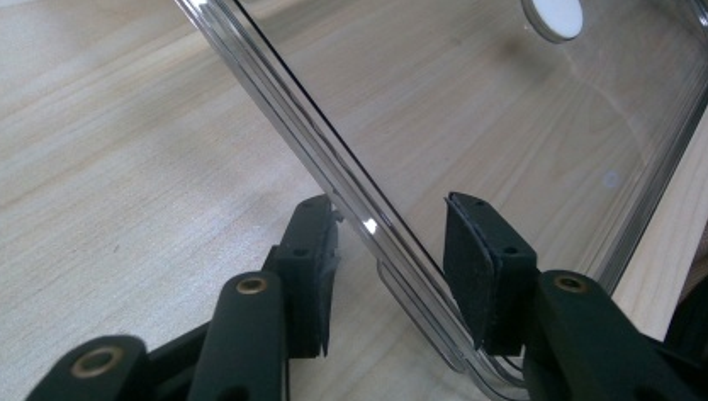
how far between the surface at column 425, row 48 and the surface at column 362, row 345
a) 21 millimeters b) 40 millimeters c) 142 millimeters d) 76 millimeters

c)

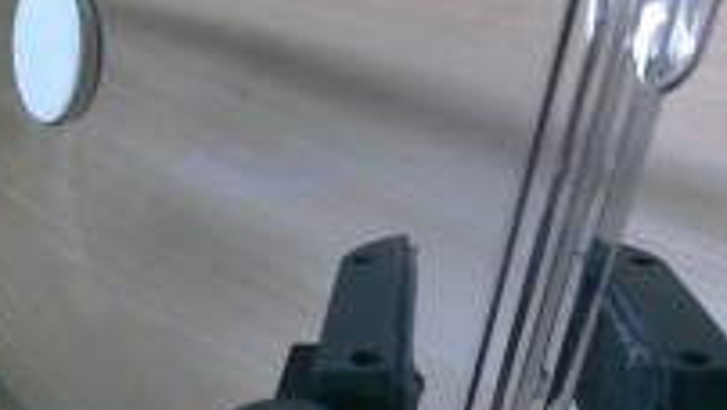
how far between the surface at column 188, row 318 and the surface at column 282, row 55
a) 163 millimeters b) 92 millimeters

b)

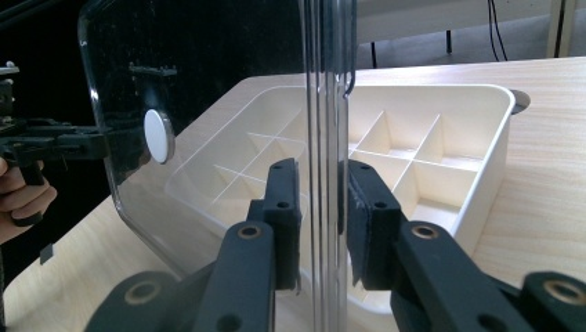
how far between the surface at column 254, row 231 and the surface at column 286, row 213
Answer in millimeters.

10 millimeters

